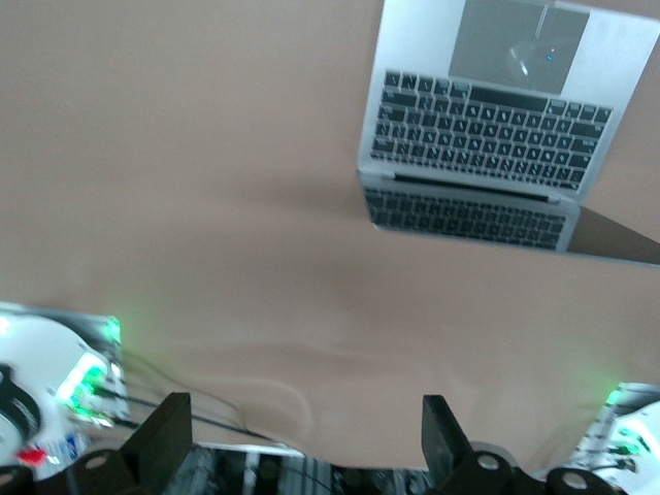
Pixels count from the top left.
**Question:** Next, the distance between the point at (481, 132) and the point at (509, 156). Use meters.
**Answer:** About 0.050 m

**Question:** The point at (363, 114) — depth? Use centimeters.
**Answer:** About 46.9 cm

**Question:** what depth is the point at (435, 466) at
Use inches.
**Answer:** About 5.0 in

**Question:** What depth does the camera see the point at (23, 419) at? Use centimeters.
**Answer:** About 49.7 cm

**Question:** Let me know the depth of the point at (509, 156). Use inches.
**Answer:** About 19.2 in

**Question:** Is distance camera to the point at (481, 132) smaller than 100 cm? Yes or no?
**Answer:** Yes

